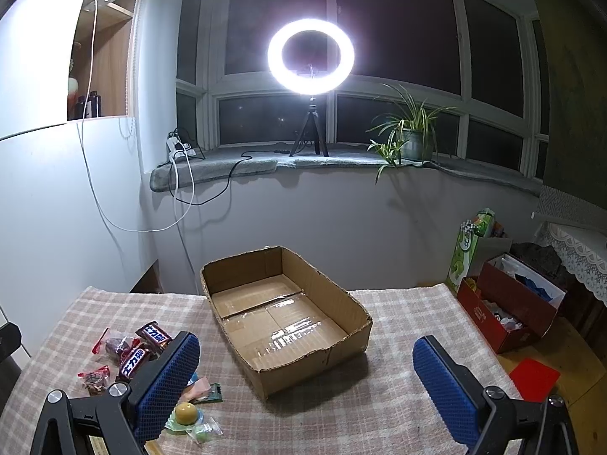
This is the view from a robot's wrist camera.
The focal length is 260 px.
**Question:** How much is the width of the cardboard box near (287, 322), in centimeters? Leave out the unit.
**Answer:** 18.2

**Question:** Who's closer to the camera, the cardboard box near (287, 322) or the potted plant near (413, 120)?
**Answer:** cardboard box

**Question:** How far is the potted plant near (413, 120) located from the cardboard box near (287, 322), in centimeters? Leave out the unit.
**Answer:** 67.7

